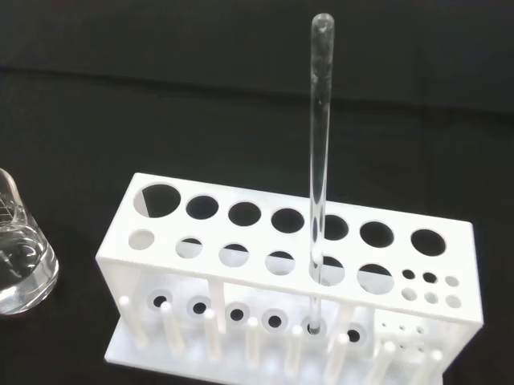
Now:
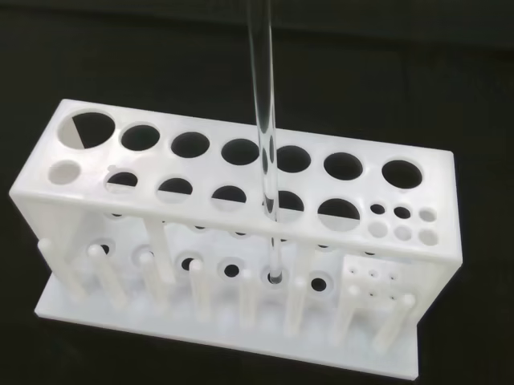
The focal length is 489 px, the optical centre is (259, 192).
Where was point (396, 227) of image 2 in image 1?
[425, 291]
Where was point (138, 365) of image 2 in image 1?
out of view
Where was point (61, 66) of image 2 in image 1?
[118, 131]
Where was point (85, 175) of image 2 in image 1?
[158, 241]
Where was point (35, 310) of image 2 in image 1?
[105, 356]
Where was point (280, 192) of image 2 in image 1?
[324, 258]
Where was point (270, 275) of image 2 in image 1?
[309, 326]
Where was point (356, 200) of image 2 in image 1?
[389, 266]
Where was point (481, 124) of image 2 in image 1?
[497, 186]
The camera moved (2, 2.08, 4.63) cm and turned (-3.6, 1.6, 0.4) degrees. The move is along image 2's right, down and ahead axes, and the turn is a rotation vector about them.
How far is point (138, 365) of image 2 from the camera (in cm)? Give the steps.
Same point in image 1: out of view, so can't triangulate
Depth by eye ≈ 28.7 cm
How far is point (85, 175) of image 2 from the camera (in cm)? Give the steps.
Same point in image 1: (158, 241)
Lens distortion: small
Without the rotation = (158, 241) rotated by (3.6, -1.6, -0.4) degrees = (144, 211)
Disparity in x = 144 - 85 = 59 px
Pixels from centre = 144 - 259 = -115 px
Depth = (focal length * move right - pixels from centre * move ahead) / disparity = (489 * 2 - (-115) * 4.63) / 59 = (978 - (-532.45)) / 59 = 1510.45 / 59 = 25.6 cm
